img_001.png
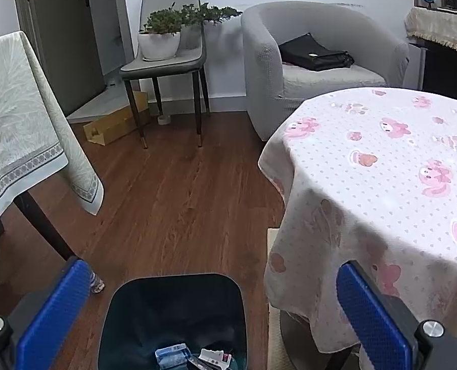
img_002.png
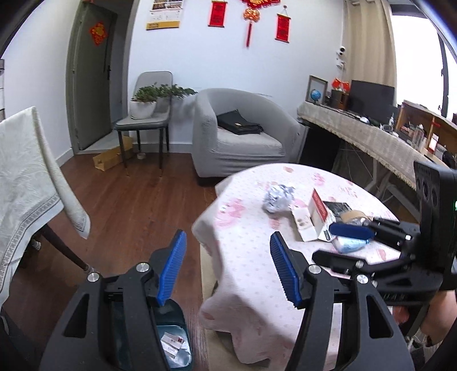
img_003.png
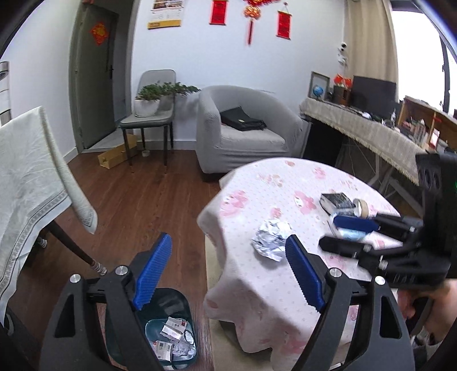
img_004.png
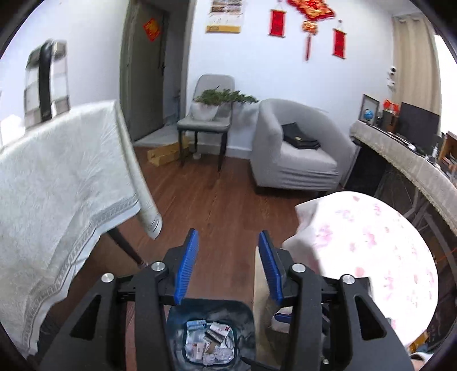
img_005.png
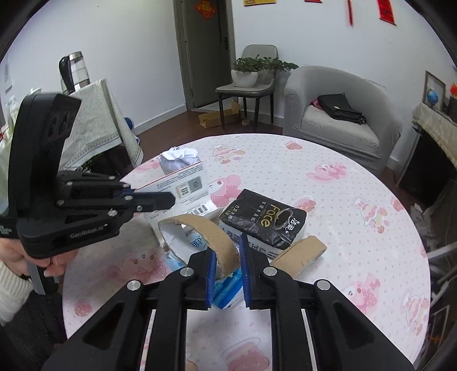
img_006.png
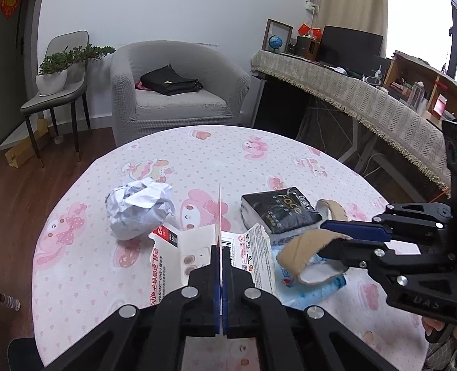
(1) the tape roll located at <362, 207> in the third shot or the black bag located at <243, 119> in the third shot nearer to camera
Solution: The tape roll.
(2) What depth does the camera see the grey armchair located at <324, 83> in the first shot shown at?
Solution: 117.0 centimeters, roughly.
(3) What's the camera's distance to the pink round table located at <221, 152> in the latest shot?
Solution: Maybe 28.5 centimeters.
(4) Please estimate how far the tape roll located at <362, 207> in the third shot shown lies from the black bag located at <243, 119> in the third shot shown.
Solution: About 118.5 centimeters apart.
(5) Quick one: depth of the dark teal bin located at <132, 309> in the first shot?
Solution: 52.7 centimeters or so.
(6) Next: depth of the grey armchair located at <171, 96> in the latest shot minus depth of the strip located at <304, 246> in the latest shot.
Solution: Close to 85.8 centimeters.
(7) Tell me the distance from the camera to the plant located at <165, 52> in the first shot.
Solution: Maybe 143.3 centimeters.
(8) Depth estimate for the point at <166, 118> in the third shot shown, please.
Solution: 114.1 centimeters, roughly.
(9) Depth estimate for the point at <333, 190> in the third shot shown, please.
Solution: It's 37.0 centimeters away.
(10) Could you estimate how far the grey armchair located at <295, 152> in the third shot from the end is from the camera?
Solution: The camera is 113.1 centimeters from the grey armchair located at <295, 152> in the third shot from the end.
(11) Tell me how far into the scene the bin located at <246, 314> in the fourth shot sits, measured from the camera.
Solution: Approximately 40.9 centimeters.
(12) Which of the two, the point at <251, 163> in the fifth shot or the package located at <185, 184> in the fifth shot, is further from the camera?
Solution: the point at <251, 163> in the fifth shot
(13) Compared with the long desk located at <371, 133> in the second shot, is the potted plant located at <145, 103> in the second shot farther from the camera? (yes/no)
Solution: Yes.
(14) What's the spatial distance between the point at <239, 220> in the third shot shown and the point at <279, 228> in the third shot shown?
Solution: Estimated: 7.5 centimeters.
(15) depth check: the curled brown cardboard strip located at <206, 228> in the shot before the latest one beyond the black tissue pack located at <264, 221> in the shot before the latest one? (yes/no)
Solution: No.
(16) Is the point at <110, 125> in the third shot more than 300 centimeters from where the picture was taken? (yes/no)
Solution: No.
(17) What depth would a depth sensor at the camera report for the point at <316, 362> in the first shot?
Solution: 49.9 centimeters from the camera.
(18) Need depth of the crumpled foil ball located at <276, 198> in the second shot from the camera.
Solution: Approximately 26.3 centimeters.
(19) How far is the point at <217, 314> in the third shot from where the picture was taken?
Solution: It's 27.2 centimeters away.
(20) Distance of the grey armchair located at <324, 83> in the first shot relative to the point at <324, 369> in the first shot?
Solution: 104.2 centimeters
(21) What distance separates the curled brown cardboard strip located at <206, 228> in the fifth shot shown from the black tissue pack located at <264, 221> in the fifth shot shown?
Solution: approx 6.2 centimeters
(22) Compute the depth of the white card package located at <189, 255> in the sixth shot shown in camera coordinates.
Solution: About 13.7 centimeters.
